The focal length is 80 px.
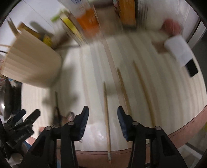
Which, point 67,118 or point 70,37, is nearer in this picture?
point 67,118

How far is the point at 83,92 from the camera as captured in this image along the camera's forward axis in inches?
8.03

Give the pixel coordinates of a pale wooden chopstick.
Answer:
[106, 113]

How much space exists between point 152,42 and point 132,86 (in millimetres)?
157

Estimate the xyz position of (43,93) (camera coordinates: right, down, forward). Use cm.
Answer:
(-23.9, 2.6, 25.2)

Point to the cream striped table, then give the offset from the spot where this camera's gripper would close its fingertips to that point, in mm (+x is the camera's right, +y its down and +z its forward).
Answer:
(161, 90), offset (136, -29, 25)

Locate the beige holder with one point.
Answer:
(32,60)

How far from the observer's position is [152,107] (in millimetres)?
153

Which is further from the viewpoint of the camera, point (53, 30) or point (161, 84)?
point (53, 30)

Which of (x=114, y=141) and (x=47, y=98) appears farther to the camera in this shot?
(x=47, y=98)

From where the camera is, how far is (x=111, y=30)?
199 mm

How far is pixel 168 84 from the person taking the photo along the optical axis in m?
0.151

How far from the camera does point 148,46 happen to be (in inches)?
7.20

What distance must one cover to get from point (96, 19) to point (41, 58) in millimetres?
192

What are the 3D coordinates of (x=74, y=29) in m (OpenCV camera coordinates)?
(-0.083, -0.164, 0.175)

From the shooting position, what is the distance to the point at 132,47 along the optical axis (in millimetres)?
195

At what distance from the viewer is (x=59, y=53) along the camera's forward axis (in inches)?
10.78

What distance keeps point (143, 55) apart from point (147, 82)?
0.073 meters

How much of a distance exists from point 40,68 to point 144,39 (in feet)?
1.053

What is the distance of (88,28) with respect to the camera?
190mm
